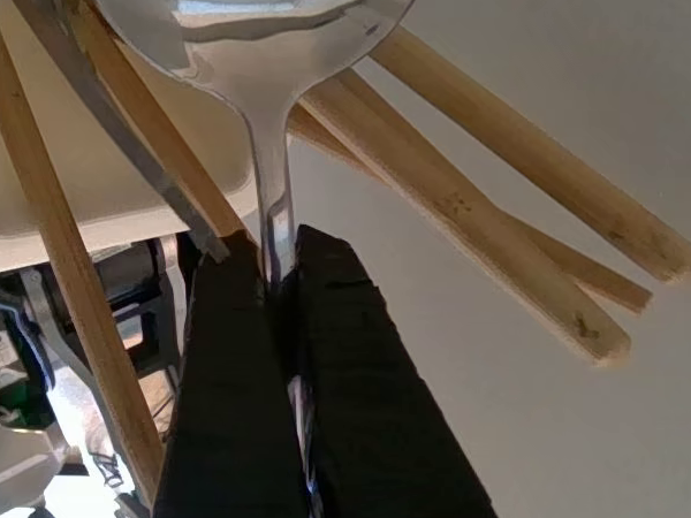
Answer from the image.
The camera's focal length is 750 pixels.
Input: What's the distance from my viewpoint to point <152, 15>? No need to be exact.
Output: 107 mm
Input: Point <101, 165> is how far from point <549, 287>? No need to be exact.
Output: 91 mm
Input: Point <678, 98> — depth? No need to be exact.
Output: 143 mm
Input: How long would a straight line from point <70, 119> to point <152, 15> be? No need to be exact.
Output: 52 mm
